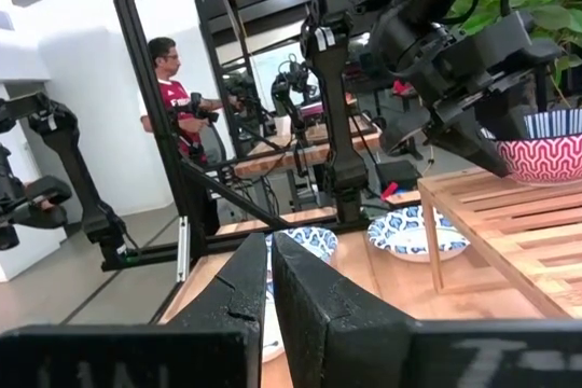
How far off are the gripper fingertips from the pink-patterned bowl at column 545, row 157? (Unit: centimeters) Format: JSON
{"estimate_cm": 33.4}
